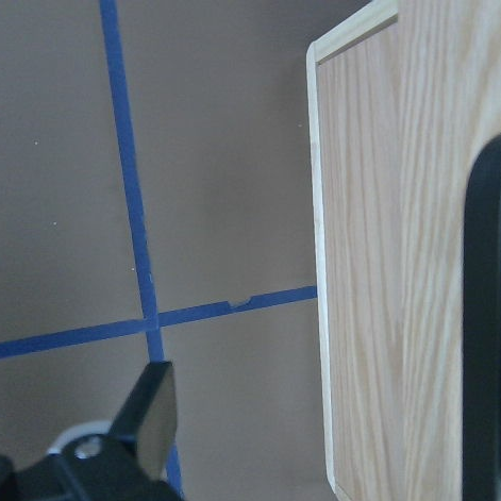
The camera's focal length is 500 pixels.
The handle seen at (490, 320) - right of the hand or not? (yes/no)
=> yes
